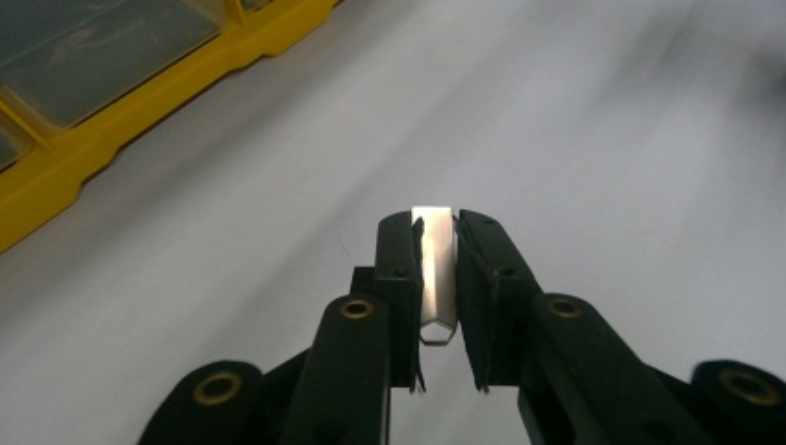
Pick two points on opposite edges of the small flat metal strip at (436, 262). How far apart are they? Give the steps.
Actual size ≈ 3.2 cm
Endpoints: (432, 207), (443, 344)
Size in the image = √((443 - 432)² + (344 - 207)²) = 137 px
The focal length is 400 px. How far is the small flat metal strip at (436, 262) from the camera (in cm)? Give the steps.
Depth = focal length · actual size / size in the image = 400 · 3.2 / 137 = 9.3 cm
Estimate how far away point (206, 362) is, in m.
0.171
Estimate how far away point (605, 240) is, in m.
0.209
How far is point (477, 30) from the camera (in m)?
0.283
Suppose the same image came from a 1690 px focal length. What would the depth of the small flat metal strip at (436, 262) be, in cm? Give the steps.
Depth = focal length · actual size / size in the image = 1690 · 3.2 / 137 = 39.5 cm
